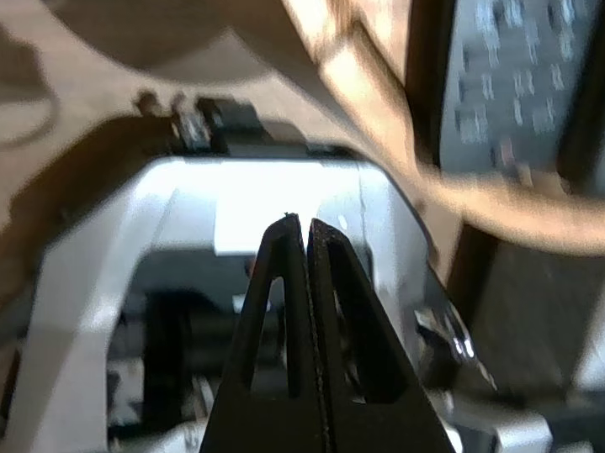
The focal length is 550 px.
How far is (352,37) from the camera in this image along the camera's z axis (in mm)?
160

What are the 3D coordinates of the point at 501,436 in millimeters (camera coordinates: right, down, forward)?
(166, 176, 463)

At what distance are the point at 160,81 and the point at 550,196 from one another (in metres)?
0.635

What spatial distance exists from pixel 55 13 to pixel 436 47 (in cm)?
64.5

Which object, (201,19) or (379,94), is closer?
(379,94)

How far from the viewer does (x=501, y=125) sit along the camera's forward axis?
0.171 m

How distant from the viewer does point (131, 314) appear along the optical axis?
0.643m

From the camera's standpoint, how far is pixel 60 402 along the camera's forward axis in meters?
0.604

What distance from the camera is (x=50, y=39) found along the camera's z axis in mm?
675

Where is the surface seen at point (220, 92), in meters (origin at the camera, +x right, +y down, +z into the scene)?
(-0.117, -0.191, 0.780)

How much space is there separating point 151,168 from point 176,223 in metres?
0.063

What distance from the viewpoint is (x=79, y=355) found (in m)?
0.588

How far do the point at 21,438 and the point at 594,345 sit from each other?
71.9 centimetres

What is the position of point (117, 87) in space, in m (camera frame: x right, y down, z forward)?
(-0.249, -0.187, 0.727)

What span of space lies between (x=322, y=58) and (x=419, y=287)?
1.655ft

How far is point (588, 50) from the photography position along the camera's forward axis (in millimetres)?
171

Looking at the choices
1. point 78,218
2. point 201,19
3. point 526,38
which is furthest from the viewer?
point 201,19

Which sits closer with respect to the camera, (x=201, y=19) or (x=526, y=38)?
(x=526, y=38)

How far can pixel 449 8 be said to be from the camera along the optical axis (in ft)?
0.494

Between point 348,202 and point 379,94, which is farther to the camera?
point 348,202

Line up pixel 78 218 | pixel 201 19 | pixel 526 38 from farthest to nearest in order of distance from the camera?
pixel 201 19 → pixel 78 218 → pixel 526 38

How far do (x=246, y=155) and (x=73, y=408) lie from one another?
359 mm

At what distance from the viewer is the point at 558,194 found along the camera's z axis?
0.209 m
